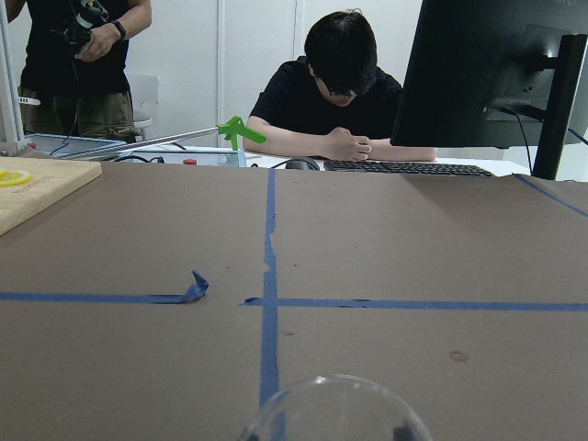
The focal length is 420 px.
Can you tell me whether the surface at (193, 39) or the surface at (360, 50) is closer to the camera? Format: JSON
Answer:
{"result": "surface at (360, 50)"}
Which is at less depth: the surface at (540, 383) or the surface at (290, 16)? Format: JSON
Answer:
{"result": "surface at (540, 383)"}
Is the surface at (176, 52) less than 400 cm away from where the picture was taken? Format: JSON
Answer:
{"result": true}
Give me the depth of the surface at (62, 178). Give it in centimetres. Format: JSON
Answer:
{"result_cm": 49.0}
what is distance of the surface at (344, 176) to the camera
Give it in centimetres. Format: JSON
Answer:
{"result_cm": 65.2}
The surface at (176, 52) and the surface at (344, 176): distance? Give it in centimetres. Format: JSON
Answer:
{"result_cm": 206.7}
